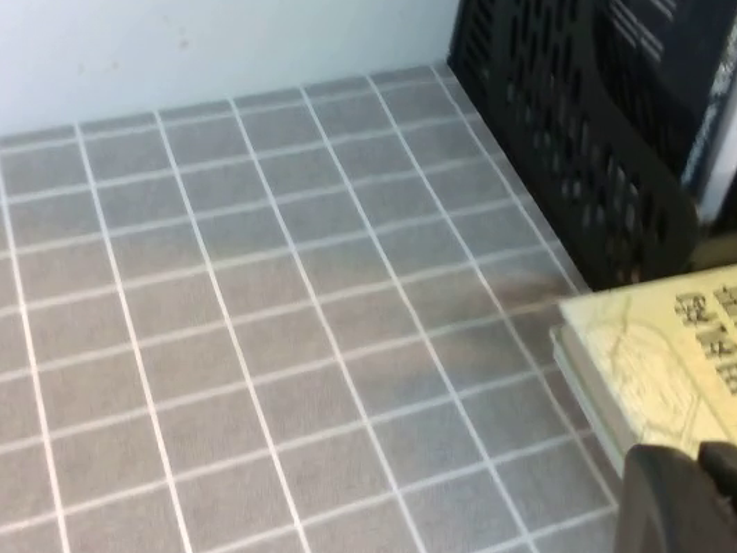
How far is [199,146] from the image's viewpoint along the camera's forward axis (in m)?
0.564

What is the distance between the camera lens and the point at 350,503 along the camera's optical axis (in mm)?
407

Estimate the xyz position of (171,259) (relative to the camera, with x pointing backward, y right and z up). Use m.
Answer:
(-0.496, -0.116, 0.010)

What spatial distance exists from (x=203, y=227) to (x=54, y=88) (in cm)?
13.2

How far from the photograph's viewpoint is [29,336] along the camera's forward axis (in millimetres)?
449

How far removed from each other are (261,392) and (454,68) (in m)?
0.320

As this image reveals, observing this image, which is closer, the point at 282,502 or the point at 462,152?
the point at 282,502

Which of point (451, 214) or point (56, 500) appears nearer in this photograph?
point (56, 500)

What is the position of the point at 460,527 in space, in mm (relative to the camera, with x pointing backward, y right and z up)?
(-405, 44, -121)

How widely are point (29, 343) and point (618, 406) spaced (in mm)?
301

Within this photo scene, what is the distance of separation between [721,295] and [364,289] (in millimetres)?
194

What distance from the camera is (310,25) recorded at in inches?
22.93

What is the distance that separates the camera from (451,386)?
0.458 meters

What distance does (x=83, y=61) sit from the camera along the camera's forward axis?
1.746 ft

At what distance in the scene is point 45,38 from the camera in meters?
0.510

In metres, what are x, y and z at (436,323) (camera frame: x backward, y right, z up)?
(-0.486, 0.039, -0.027)

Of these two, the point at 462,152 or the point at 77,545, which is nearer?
the point at 77,545

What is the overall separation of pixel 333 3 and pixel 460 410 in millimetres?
295

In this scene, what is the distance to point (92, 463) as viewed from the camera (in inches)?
15.97

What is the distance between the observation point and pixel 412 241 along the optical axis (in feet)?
1.733

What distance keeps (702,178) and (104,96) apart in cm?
37.0
